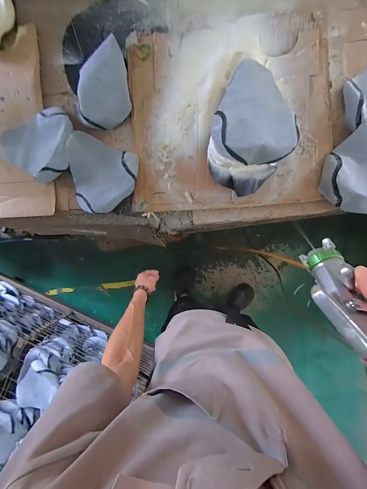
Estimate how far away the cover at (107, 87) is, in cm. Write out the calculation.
Edge pixels: (103, 41), (116, 127)
True size ≈ 26.2 cm
Size in pixels = √((116 − 103)² + (127 − 41)²) = 87 px
Focal length ≈ 220 px
Distance = focal length × true size / size in pixels = 220 × 26.2 / 87 = 66.3 cm
